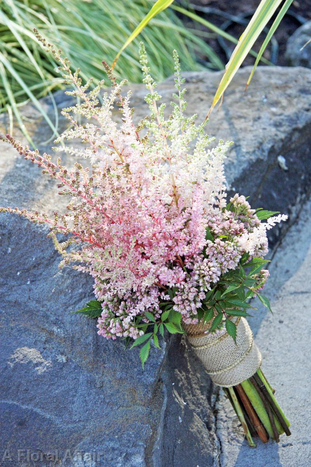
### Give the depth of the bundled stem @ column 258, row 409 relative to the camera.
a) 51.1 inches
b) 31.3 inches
b

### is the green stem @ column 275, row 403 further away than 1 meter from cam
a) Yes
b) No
b

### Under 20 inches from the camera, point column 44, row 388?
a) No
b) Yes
a

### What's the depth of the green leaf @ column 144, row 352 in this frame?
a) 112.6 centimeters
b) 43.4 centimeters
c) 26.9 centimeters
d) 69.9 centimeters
d

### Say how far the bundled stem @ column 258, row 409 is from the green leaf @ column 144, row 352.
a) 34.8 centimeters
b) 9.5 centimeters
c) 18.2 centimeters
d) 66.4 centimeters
c

